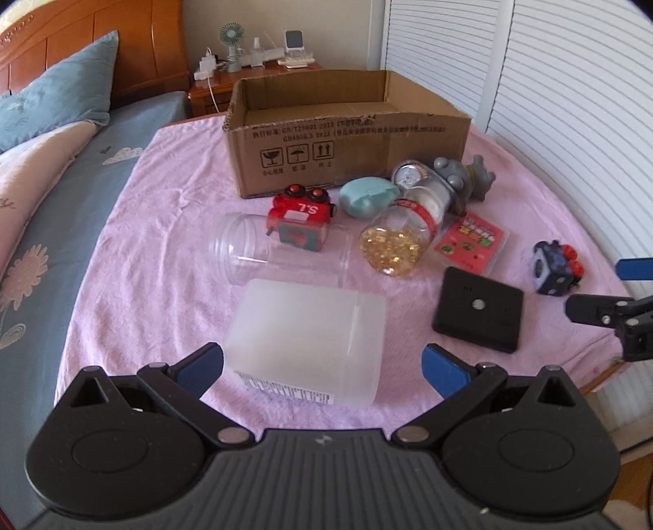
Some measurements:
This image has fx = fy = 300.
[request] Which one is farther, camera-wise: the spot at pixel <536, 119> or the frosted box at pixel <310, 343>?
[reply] The spot at pixel <536, 119>.
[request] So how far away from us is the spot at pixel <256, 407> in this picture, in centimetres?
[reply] 16.4 cm.
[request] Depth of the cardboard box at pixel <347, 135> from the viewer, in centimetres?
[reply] 25.9 cm.
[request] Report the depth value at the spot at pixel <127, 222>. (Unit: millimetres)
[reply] 275 mm.
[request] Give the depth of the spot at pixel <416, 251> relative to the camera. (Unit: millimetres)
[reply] 205 mm.
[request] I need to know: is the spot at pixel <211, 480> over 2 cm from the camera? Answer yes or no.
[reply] Yes.
